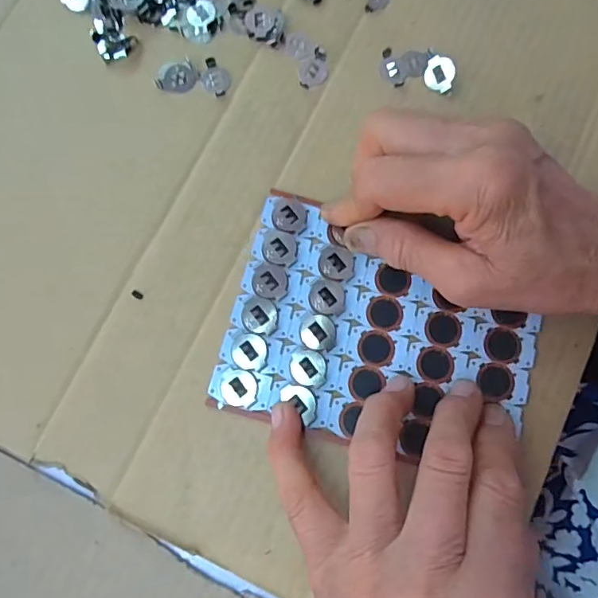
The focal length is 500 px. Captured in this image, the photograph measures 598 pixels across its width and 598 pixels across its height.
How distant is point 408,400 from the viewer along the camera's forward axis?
9.02 inches

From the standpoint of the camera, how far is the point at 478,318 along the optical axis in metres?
0.249

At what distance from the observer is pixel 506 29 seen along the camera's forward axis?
0.278m

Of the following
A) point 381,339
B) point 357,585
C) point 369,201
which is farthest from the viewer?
point 381,339

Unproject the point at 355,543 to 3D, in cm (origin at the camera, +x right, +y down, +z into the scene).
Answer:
(2.2, 9.3, 19.3)

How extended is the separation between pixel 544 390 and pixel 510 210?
10.4cm

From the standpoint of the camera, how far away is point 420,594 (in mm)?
171

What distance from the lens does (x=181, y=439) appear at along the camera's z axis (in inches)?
9.61

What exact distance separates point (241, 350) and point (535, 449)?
0.148 meters

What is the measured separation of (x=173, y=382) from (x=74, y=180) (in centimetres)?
12.2

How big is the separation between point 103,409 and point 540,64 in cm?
29.9

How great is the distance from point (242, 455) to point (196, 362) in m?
0.050

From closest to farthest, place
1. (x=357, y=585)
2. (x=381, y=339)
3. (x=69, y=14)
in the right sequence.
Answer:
(x=357, y=585) < (x=381, y=339) < (x=69, y=14)

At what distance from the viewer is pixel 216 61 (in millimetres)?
278

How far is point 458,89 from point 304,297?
0.479ft

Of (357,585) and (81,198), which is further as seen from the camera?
(81,198)

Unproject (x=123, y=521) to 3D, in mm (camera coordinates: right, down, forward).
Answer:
(-83, 105, 239)

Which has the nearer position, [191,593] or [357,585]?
[357,585]

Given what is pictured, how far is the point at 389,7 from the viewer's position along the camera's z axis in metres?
0.280

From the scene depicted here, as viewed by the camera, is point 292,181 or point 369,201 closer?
point 369,201

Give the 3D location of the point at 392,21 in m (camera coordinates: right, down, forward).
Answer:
(0.053, -0.159, 0.279)

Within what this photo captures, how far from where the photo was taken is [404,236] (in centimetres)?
22.5

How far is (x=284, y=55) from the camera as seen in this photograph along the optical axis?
0.277 m
